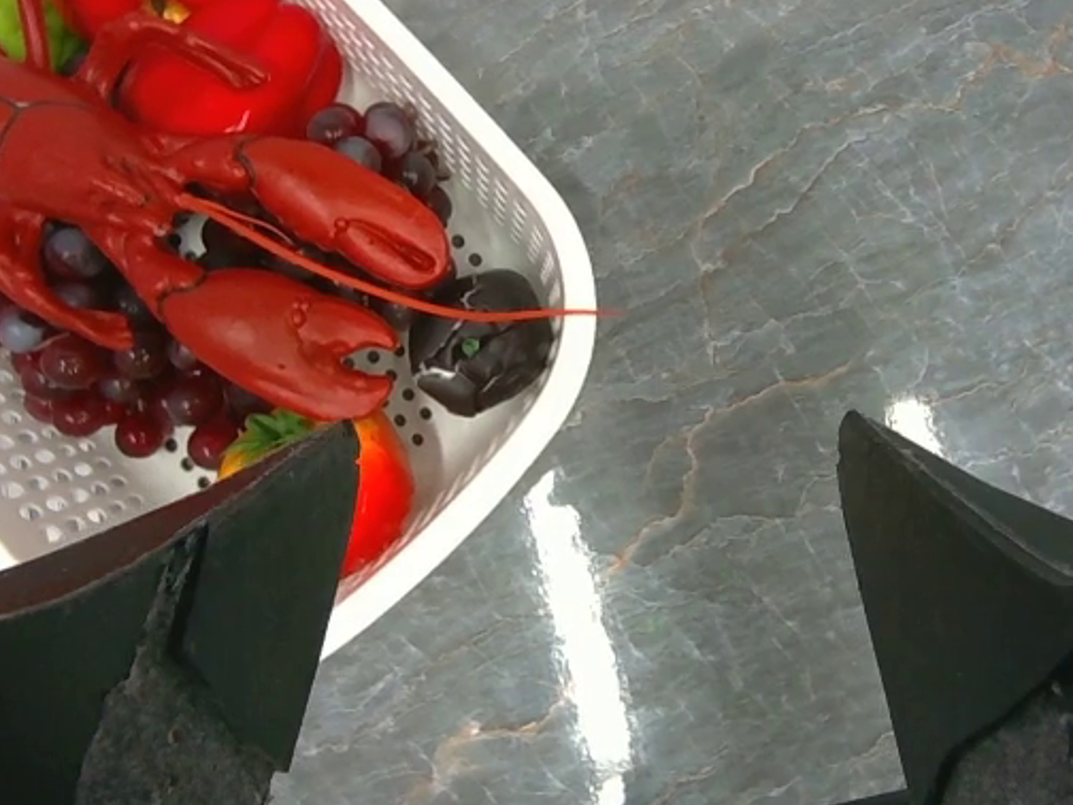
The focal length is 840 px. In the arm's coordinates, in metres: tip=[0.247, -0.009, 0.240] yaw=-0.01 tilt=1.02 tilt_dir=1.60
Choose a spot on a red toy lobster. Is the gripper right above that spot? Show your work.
Red toy lobster: at (30, 139)
Where the gripper would land: (632, 443)
Gap right in the image: about -0.203 m
Gap up in the image: about 0.103 m
Image right, in the arm's axes = (cos(yaw), sin(yaw)) = (cos(-0.01), sin(-0.01)) = (1.000, -0.010)
Image up, in the arm's axes = (-sin(yaw), cos(yaw)) = (0.010, 1.000)
Move = gap right * image right + gap up * image up = -0.203 * (1.000, -0.010) + 0.103 * (0.010, 1.000) = (-0.202, 0.105) m
New position = tip + move = (0.247, -0.009) + (-0.202, 0.105) = (0.045, 0.096) m
Distance to move = sqrt((-0.202)^2 + 0.105^2) = 0.228 m
Lined up (within 0.02 m)? 0.228 >= 0.02, so no
